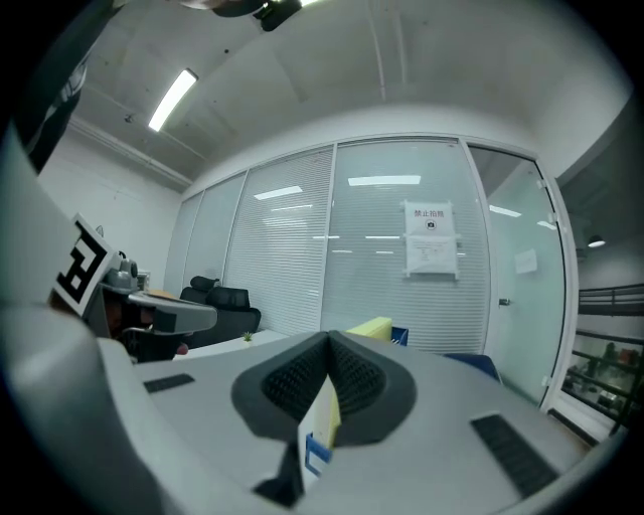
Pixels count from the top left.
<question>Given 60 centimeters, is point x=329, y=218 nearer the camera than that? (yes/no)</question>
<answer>No.</answer>
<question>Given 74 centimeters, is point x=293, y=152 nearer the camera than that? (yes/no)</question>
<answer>No.</answer>
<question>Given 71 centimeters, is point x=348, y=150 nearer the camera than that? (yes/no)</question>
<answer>No.</answer>
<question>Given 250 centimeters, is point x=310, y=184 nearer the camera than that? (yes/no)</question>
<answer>Yes.</answer>
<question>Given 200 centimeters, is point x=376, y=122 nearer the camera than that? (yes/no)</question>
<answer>Yes.</answer>
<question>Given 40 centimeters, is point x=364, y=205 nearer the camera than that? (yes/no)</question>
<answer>No.</answer>
